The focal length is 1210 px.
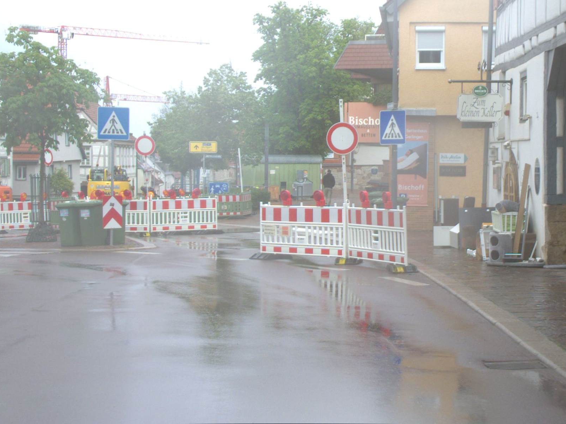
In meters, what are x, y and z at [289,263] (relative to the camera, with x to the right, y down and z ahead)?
(0.13, 0.96, 22.54)

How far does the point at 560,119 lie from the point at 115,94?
1503cm

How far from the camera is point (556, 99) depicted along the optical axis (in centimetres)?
2022

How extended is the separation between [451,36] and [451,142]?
9.72ft

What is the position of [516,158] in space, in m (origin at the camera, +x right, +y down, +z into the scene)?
(4.34, -0.99, 22.49)

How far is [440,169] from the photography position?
34.5 m

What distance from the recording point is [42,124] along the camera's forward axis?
31.3m

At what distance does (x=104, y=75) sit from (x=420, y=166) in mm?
9256

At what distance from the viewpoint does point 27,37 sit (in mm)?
31797

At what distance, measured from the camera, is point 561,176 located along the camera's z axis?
20104 millimetres

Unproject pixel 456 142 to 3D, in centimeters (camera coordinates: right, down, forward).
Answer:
(494, -197, 3448)

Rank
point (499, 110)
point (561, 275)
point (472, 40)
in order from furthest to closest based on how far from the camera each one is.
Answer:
1. point (472, 40)
2. point (499, 110)
3. point (561, 275)

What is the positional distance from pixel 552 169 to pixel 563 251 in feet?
4.54

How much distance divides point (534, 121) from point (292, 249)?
518cm

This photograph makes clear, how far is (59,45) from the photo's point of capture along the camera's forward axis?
105ft

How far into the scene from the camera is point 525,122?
2312cm

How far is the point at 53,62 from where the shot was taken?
3097 centimetres

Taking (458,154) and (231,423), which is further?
(458,154)

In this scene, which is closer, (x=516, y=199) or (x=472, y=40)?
(x=516, y=199)

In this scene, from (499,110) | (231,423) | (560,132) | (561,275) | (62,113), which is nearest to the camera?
(231,423)

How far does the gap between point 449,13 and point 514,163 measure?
10.4 m

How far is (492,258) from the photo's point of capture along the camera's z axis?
71.7 ft

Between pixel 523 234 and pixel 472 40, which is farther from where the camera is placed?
pixel 472 40
